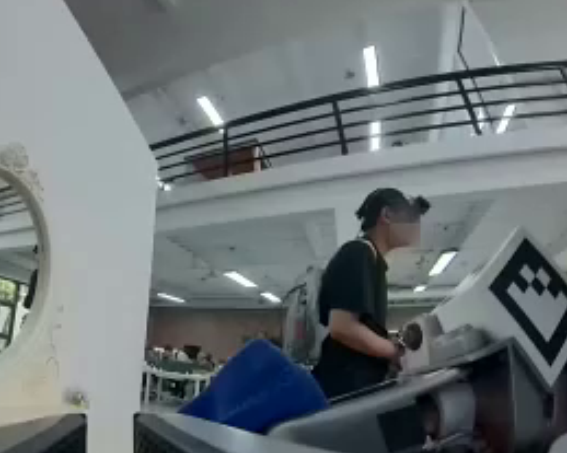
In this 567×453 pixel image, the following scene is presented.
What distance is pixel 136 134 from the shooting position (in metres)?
1.514

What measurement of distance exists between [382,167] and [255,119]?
164.8 centimetres

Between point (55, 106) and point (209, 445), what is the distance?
1261 millimetres

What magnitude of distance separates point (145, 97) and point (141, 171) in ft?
14.536

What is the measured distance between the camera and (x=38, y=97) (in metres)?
0.867

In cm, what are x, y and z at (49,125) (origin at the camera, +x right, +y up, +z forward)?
(-75.4, 37.4, 90.5)

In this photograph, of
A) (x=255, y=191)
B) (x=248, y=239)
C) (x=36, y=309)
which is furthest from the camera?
(x=248, y=239)

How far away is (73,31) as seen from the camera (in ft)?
3.618

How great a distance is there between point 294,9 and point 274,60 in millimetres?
838

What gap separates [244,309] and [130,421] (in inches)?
221.06

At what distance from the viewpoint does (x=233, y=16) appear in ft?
14.514

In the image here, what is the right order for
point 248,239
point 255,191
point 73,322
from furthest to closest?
point 248,239 > point 255,191 > point 73,322

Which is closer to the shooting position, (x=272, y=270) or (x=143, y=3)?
(x=143, y=3)

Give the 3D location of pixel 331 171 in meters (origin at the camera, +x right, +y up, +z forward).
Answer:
(0.479, 0.530, 3.487)

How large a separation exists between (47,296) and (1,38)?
0.887m

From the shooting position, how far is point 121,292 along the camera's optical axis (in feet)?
4.010

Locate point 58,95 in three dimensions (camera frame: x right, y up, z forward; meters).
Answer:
(-0.764, 0.515, 0.968)

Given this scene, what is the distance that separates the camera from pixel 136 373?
4.216ft

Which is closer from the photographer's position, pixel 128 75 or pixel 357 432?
pixel 357 432

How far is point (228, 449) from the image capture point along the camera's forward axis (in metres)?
0.081

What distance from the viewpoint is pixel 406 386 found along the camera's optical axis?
165 millimetres

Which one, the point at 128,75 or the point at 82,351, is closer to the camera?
the point at 82,351

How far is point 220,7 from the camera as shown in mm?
4296
